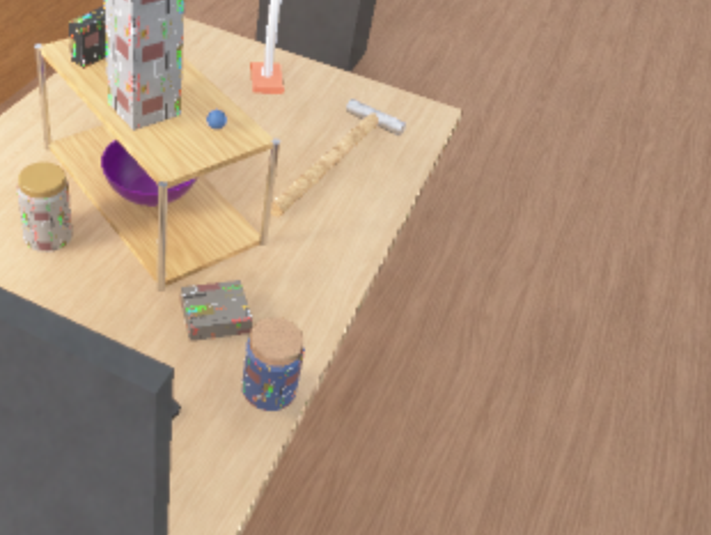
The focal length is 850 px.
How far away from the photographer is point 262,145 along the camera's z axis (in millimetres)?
1135

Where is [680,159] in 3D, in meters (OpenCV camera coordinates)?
(0.980, -0.333, 2.704)

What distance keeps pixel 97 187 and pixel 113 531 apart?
31.47 inches

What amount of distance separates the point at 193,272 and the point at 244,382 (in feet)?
0.721

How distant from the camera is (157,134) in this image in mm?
1116

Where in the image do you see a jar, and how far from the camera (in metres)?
[274,363], 1.013 metres

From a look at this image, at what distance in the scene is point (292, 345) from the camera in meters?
1.025

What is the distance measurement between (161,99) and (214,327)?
313 mm

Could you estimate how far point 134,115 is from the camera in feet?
3.594

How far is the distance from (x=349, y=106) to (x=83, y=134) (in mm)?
479

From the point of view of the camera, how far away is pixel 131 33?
1007mm

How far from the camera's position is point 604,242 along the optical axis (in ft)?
7.788

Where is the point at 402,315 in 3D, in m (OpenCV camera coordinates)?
(0.108, 0.113, 2.064)

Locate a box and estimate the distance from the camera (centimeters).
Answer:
(143, 37), 102.1 centimeters

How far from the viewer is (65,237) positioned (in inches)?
47.03

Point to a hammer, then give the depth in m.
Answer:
(338,152), 1.432 m

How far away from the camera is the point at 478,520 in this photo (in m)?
1.732
